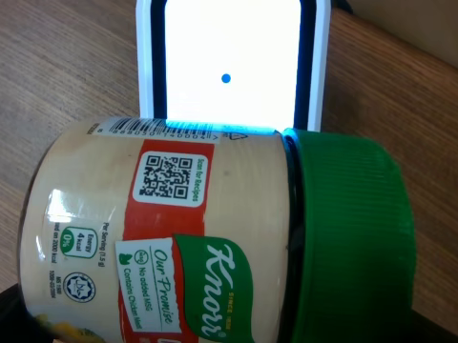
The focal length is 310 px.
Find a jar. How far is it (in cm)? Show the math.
Position in the image: (214, 233)
Edges: (21, 229), (413, 233)
Span in pixels = sqrt((413 - 21)^2 + (233 - 229)^2) = 392 px
Actual span: about 8.3 cm
Depth = focal length * actual span / span in pixels = 310 * 8.3 / 392 = 6.6 cm
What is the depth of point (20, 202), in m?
0.222
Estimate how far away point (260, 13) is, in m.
0.139
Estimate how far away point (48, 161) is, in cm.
7.3
